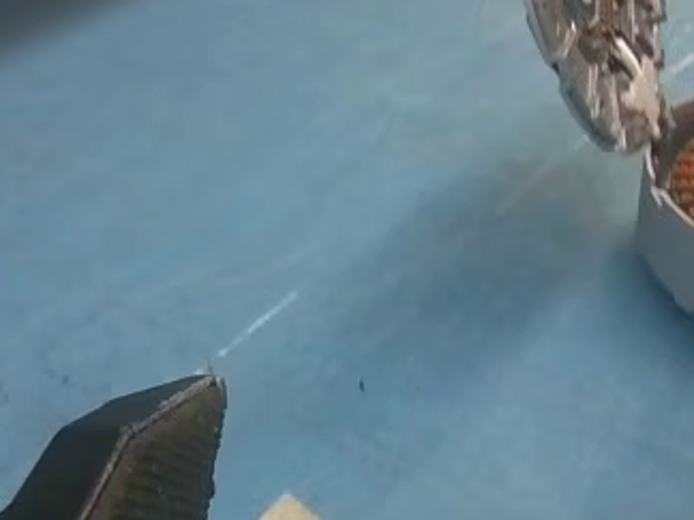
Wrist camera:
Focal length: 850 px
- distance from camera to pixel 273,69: 14 in.
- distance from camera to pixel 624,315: 9 in.
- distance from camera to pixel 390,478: 8 in.
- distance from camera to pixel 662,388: 8 in.
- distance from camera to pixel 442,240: 10 in.
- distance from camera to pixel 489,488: 7 in.
